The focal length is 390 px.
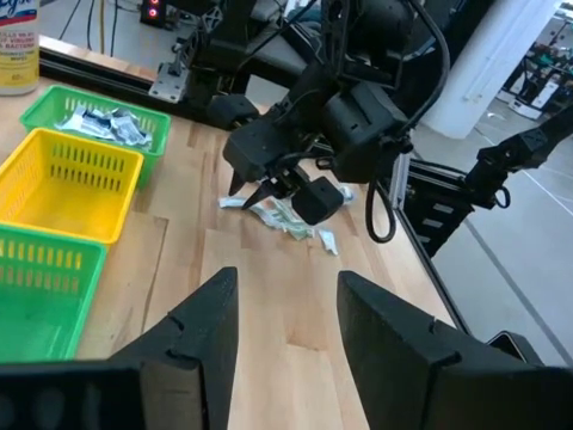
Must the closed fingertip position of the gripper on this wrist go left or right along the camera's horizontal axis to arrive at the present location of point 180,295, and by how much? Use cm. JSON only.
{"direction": "left", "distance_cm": 10.3}

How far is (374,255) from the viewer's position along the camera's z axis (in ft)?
1.786

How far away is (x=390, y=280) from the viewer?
513 millimetres

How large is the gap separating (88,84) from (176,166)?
234 mm

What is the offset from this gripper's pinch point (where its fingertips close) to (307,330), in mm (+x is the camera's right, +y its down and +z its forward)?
(18, 96, 280)

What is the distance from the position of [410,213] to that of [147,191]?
550mm

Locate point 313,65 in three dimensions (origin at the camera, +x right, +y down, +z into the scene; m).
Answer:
(0.025, -0.146, 0.380)

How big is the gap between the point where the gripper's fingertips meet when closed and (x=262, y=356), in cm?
26.0

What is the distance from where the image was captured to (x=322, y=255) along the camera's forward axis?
1.634 feet

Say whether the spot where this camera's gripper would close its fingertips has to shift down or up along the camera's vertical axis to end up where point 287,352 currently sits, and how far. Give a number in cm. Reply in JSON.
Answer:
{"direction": "down", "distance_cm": 10.8}

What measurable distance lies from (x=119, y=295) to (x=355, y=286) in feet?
0.976

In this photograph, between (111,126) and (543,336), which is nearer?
(111,126)

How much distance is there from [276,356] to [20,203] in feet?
0.935

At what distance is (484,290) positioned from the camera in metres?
2.180

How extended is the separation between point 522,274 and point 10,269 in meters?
2.783

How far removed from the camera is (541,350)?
1.937 m

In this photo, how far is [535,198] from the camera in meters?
3.742

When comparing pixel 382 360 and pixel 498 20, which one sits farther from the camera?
pixel 498 20

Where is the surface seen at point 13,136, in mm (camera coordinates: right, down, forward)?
(-334, -96, 447)

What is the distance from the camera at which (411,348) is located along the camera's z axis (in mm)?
67

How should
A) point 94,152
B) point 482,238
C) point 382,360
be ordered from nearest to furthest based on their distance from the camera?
point 382,360 → point 94,152 → point 482,238

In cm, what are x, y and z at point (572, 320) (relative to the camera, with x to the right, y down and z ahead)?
(159.7, 59.3, 226.7)

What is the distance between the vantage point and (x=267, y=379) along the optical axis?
32.9 centimetres

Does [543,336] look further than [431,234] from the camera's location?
Yes

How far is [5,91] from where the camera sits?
50.0 cm

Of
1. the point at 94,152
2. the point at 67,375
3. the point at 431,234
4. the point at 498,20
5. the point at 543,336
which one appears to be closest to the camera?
the point at 67,375

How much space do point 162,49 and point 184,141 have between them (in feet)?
9.790
